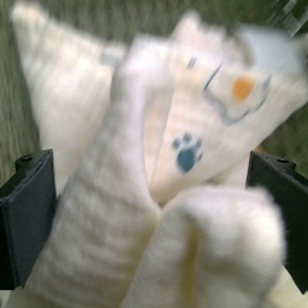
depth from camera for the surface at (238, 105)
Measure in cm. A rough figure will do. -> 17
Estimate how far from the lens the surface at (268, 80) is. Measure in cm. A rough figure will do. -> 17
Camera distance of the surface at (182, 79), in cm? A rough figure will do. -> 16
What distance is the surface at (67, 21) from the camera at, in cm? A rough figure will do. -> 18
Determine whether the surface at (254, 61) is positioned at a distance of less than 8.3 centimeters from the camera. Write 1 for yes and 0 for no. -> 0
What is the depth value of the surface at (71, 131), in cm? A rough figure will do. -> 14
The surface at (205, 35) is how far from the camera, in cm? A rough figure will do. -> 18
Estimate the true distance between the surface at (71, 131) and the surface at (205, 35). Measure in cm. A rough figure will do. -> 11
